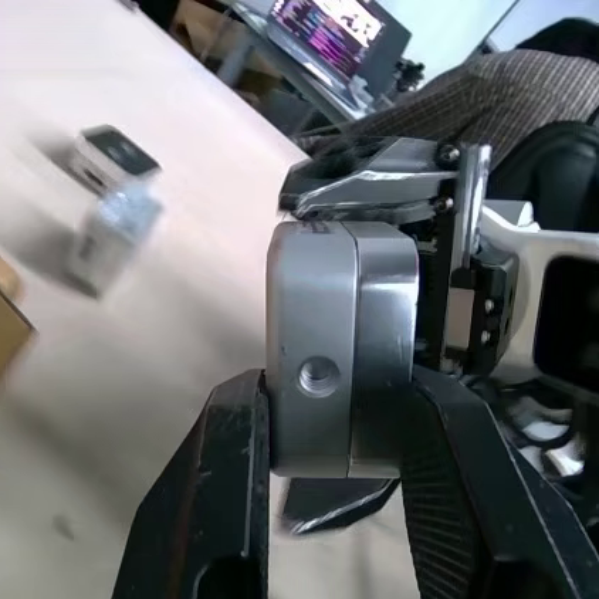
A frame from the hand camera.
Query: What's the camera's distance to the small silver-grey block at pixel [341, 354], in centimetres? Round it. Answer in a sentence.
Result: Measured from the camera, the small silver-grey block at pixel [341, 354] is 9 centimetres away.
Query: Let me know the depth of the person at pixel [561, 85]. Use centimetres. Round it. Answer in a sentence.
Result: The range from the camera to the person at pixel [561, 85] is 85 centimetres.
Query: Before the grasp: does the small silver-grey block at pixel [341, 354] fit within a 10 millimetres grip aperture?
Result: Nope
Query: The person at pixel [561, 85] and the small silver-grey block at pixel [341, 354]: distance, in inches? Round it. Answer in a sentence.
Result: The estimated distance from the small silver-grey block at pixel [341, 354] to the person at pixel [561, 85] is 38 inches.
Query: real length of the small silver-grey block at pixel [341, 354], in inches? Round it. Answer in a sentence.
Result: The real-world length of the small silver-grey block at pixel [341, 354] comes to approximately 2 inches.
